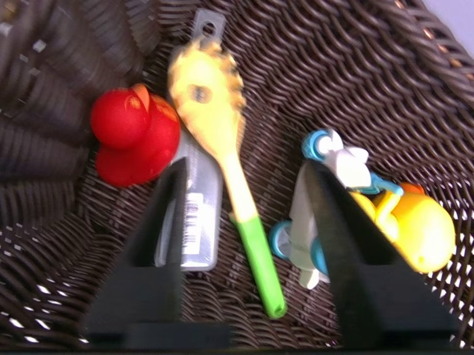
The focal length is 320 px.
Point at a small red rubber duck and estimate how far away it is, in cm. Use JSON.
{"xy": [135, 126], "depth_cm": 14.5}
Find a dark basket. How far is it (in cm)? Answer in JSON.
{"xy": [355, 65], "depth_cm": 16.4}
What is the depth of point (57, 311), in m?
0.117
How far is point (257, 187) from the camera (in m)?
0.218
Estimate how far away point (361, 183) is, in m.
0.192
